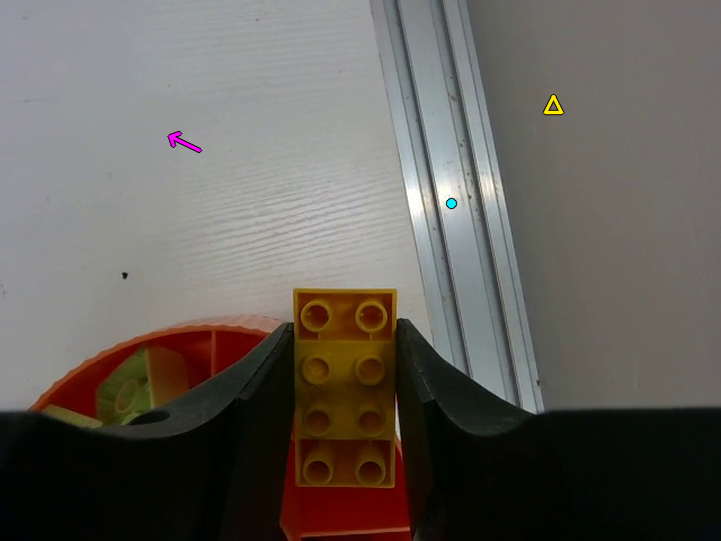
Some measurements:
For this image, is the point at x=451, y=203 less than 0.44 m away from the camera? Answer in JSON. {"estimate": true}
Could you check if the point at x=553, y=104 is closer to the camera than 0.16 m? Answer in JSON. {"estimate": false}
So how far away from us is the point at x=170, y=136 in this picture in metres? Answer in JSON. {"estimate_m": 0.243}
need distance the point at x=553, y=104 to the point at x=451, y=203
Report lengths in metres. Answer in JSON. {"estimate_m": 0.078}
